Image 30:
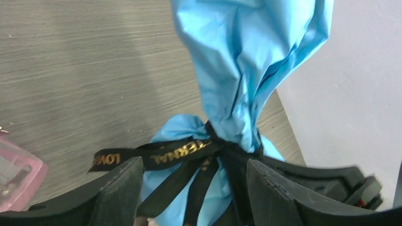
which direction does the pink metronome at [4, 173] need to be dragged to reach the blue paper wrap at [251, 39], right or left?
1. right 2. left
1
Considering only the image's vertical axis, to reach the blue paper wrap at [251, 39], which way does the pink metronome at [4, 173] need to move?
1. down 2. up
2
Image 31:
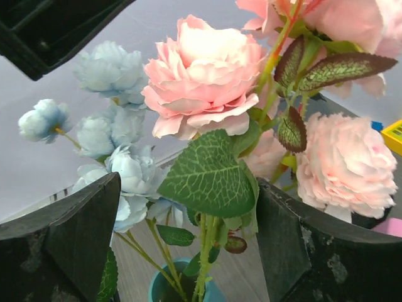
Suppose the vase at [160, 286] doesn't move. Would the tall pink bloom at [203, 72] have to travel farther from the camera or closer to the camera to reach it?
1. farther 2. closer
1
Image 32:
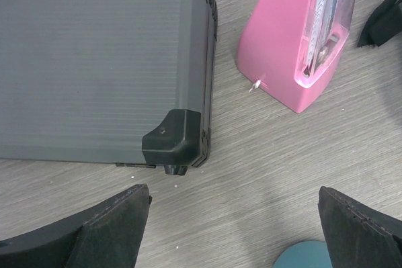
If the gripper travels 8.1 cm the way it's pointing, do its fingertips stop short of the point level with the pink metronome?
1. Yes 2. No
1
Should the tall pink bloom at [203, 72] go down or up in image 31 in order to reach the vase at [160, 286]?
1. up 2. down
2
